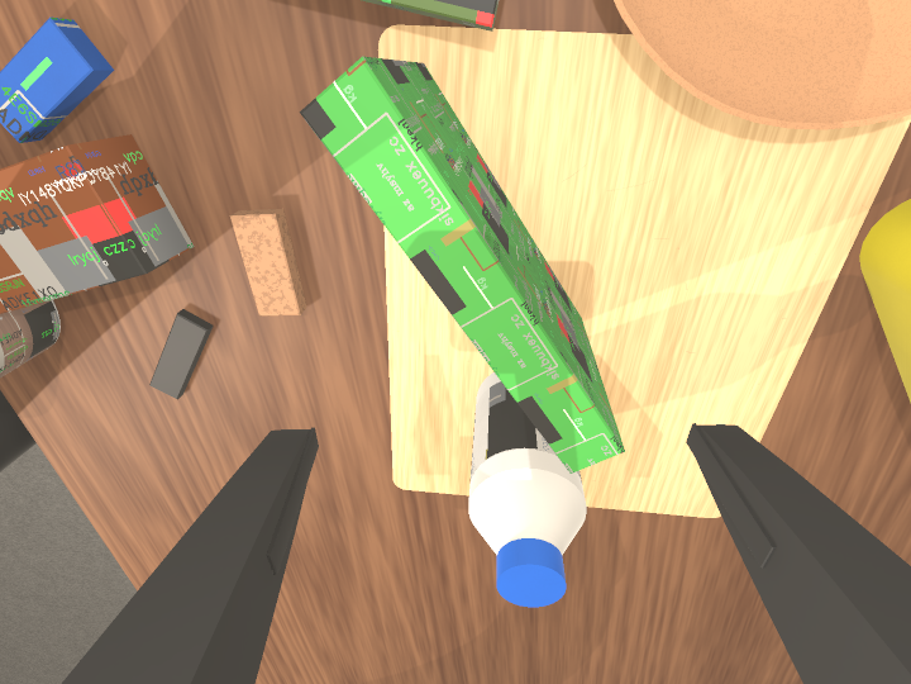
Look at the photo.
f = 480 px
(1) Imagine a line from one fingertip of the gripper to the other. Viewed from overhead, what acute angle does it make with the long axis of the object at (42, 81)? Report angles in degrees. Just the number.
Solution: 31
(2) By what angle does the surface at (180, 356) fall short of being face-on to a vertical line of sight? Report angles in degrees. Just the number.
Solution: 0
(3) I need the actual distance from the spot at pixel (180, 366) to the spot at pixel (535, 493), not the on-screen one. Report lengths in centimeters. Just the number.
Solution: 25.1
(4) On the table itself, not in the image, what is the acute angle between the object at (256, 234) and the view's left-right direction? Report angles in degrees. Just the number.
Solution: 86
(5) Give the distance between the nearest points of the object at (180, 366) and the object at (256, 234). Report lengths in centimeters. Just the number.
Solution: 4.1
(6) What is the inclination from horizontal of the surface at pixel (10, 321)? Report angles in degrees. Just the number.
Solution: 90
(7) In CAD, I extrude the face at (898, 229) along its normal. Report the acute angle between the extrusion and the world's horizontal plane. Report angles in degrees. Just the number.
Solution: 0
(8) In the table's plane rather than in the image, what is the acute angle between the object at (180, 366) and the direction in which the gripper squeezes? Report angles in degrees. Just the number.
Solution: 56
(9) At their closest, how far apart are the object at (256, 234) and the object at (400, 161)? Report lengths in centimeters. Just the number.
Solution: 8.5
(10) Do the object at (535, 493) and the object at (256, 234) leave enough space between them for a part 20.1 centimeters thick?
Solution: no
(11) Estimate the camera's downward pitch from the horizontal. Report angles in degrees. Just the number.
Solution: 60
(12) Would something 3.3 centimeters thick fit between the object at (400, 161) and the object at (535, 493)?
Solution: no
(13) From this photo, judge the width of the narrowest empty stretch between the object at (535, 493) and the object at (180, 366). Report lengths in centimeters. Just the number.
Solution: 18.0
